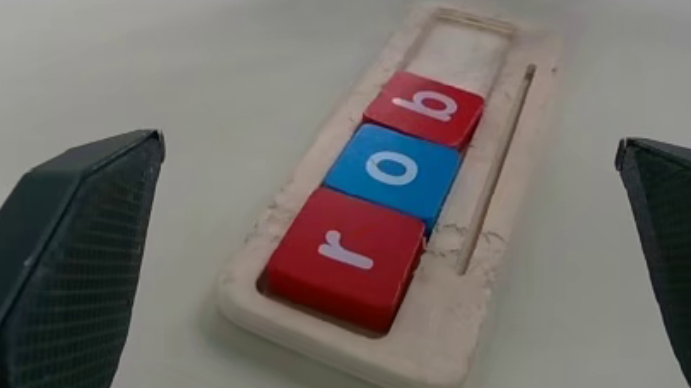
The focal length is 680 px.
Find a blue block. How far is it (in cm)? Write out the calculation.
Position in the image: (389, 168)
Opposite edges: (346, 147), (447, 193)
Apparent span = √((447 − 346)² + (193 − 147)²) = 111 px
Actual span ≈ 3.5 cm
Depth = focal length × actual span ÷ apparent span = 680 × 3.5 ÷ 111 = 21.4 cm
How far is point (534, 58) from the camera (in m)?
0.276
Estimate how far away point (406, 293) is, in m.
0.169
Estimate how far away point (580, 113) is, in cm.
25.8
